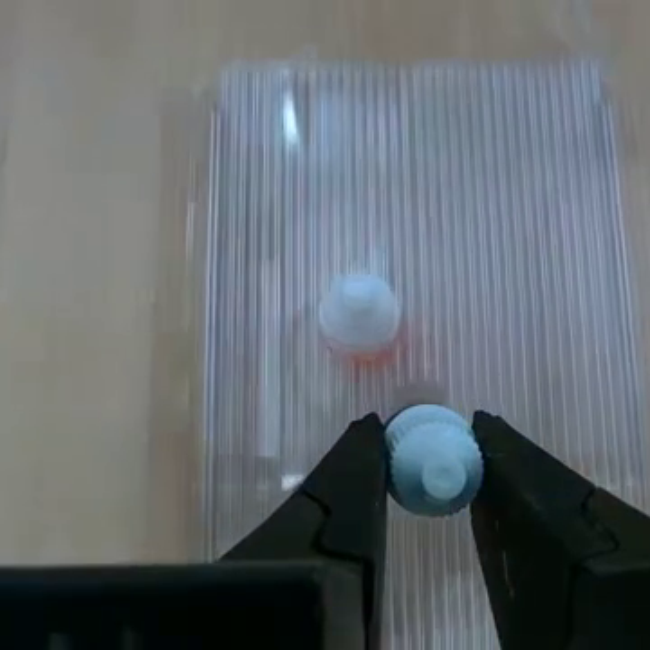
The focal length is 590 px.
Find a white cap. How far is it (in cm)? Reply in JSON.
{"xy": [358, 313], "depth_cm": 12.0}
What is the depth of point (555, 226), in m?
0.16
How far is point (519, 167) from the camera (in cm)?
15.9
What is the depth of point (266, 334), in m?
0.15
